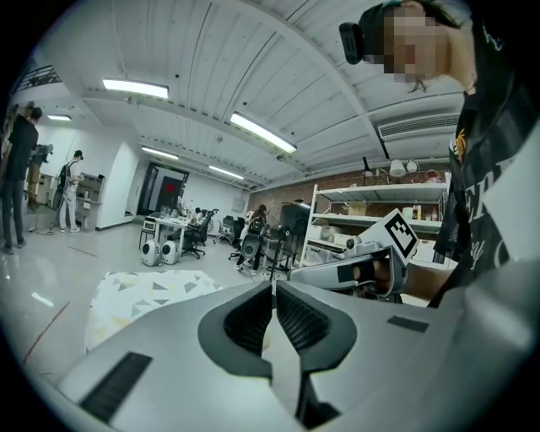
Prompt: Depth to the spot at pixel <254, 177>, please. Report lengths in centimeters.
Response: 485.2

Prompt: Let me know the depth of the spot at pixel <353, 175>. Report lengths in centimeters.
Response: 235.4

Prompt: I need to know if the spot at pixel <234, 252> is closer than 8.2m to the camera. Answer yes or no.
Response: Yes

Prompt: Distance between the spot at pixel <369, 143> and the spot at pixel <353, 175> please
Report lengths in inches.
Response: 28.8

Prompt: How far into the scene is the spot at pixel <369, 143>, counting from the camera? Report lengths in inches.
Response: 71.6

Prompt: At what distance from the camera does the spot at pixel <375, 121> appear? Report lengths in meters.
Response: 1.293

